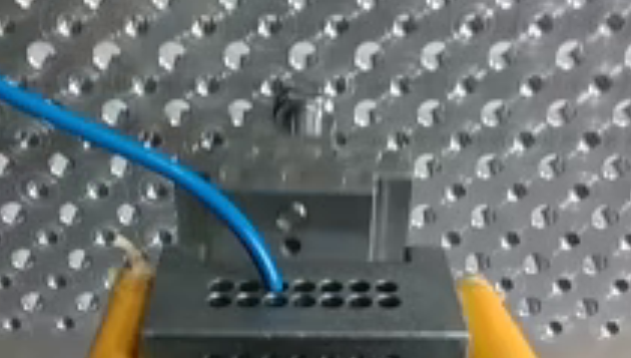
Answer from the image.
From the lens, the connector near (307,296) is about 13.2 cm away.
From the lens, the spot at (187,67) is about 27.5 cm away.
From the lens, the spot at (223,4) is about 26.5 cm away.
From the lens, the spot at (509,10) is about 26.4 cm away.
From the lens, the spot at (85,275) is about 32.0 cm away.
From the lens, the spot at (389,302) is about 13.2 cm away.
